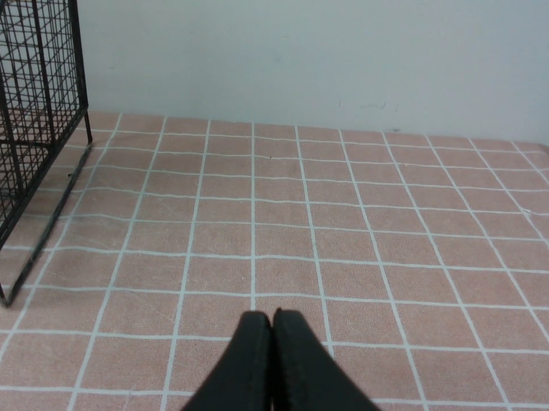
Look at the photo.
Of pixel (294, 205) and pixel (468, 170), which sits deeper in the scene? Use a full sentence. As for pixel (294, 205) and pixel (468, 170), the farther away is pixel (468, 170).
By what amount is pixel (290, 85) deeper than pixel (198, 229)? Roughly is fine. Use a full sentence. In this image, pixel (290, 85) is behind pixel (198, 229) by roughly 155 mm.
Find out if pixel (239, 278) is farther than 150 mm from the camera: Yes.
